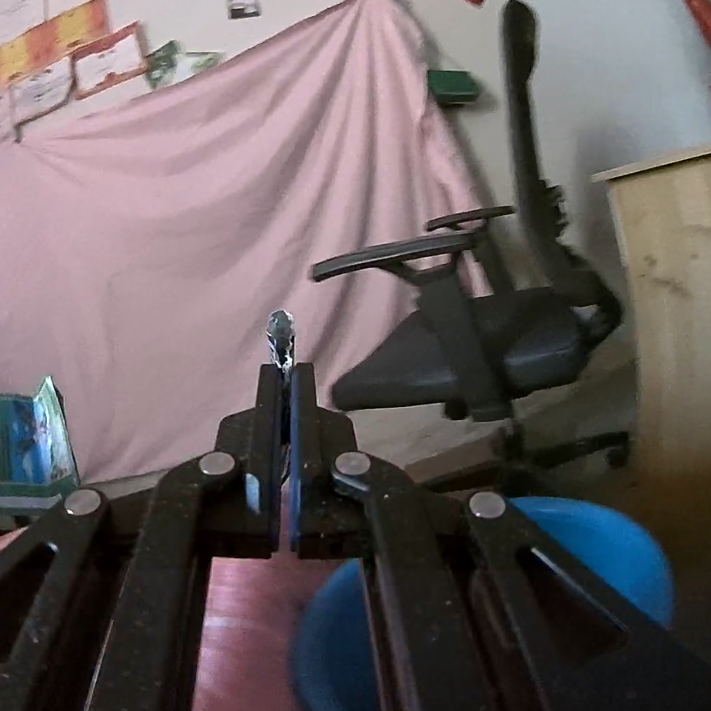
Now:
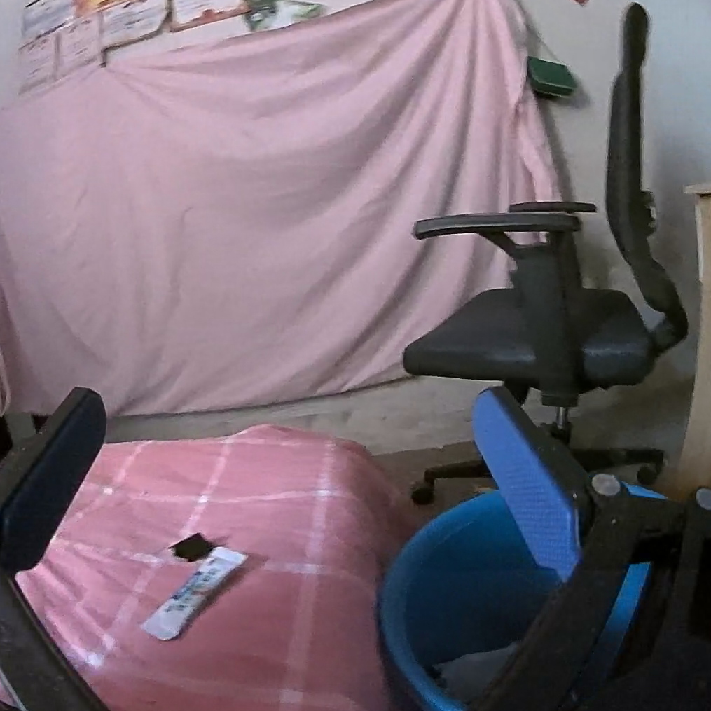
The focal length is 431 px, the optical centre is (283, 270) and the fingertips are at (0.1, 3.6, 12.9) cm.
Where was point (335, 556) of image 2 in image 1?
[244, 608]
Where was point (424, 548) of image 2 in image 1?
[343, 589]
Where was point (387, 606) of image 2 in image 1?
[301, 652]
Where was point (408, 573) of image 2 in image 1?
[327, 616]
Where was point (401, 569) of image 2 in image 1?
[317, 613]
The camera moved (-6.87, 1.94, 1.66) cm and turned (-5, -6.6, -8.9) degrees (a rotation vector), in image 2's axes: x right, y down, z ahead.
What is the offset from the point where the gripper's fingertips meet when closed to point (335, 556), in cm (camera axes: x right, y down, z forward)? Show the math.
In image 1: (244, 608)
Lens distortion: too large to triangulate
Depth ≈ 23.9 cm
Right of the camera ≈ 3.4 cm
Down from the camera ≈ 19.0 cm
Offset = (right, down, depth) - fingertips = (3.4, 19.0, 23.9) - (0.1, 3.6, 12.9) = (3.3, 15.4, 11.0) cm
Between the fingers? no
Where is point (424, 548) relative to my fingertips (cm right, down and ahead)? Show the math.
In image 1: (343, 589)
Lens distortion: too large to triangulate
Depth ≈ 27.7 cm
Right of the camera ≈ 11.1 cm
Down from the camera ≈ 22.1 cm
Offset = (right, down, depth) - fingertips = (11.1, 22.1, 27.7) - (0.1, 3.6, 12.9) = (11.0, 18.5, 14.8) cm
Between the fingers? no
